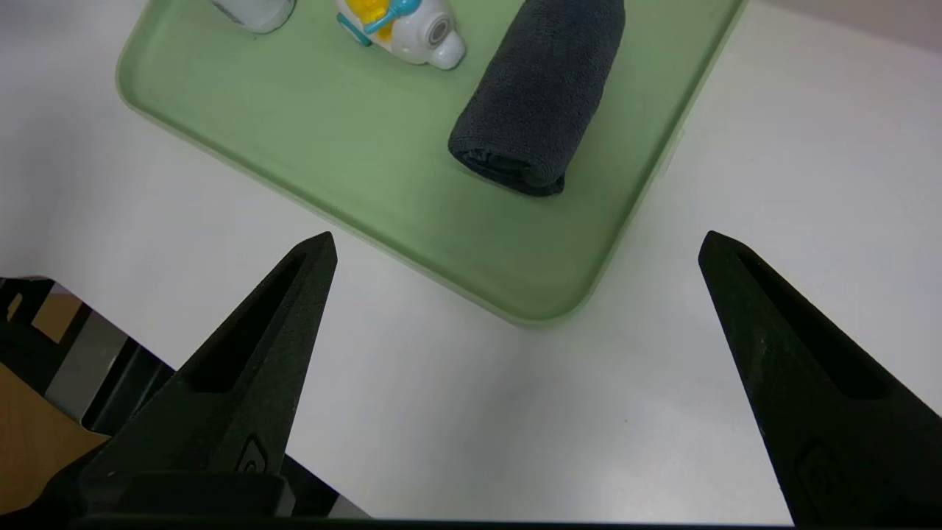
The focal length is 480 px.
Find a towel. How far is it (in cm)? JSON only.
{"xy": [525, 118], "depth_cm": 23.4}
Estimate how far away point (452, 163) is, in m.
0.295
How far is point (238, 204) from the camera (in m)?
0.327
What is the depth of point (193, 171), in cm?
33.9
